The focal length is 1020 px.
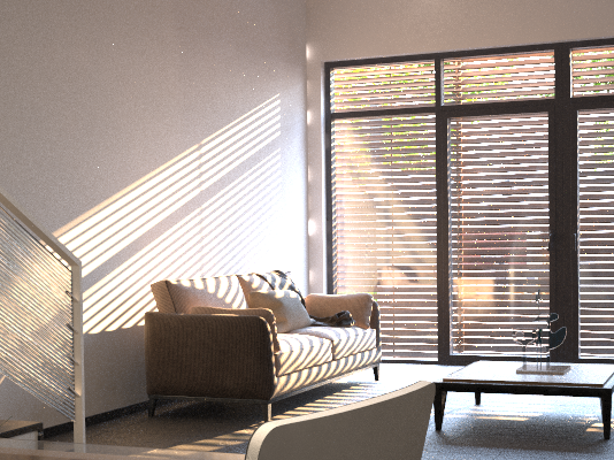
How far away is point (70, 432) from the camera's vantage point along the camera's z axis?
244 inches

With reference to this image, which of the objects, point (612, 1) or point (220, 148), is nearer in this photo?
point (220, 148)

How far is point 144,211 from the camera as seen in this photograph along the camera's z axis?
7.12 meters

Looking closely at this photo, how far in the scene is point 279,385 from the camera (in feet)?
21.3

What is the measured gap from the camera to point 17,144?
232 inches

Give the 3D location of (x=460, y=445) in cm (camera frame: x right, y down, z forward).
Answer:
(85, 120, 558)

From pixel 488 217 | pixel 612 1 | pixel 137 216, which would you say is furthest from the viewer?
pixel 488 217

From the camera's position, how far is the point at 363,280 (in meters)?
9.86

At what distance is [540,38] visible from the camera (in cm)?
907

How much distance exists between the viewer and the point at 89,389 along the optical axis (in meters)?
6.46

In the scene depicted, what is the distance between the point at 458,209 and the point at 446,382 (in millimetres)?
3672

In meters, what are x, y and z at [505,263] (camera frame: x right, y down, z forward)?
(1.83, 0.31, 9.33)

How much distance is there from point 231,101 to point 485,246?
2754 millimetres

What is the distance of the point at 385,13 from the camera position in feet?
31.6

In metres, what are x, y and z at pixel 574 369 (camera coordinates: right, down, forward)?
(1.71, 0.89, 6.44)

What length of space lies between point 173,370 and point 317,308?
79.9 inches

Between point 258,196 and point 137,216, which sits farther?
point 258,196

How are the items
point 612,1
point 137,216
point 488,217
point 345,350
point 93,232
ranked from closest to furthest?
point 93,232 < point 137,216 < point 345,350 < point 612,1 < point 488,217

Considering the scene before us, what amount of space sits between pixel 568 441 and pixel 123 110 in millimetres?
3584

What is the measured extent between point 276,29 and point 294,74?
0.53 metres

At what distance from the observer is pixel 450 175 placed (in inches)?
375

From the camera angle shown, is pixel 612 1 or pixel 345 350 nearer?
pixel 345 350

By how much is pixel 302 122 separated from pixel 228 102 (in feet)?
5.17
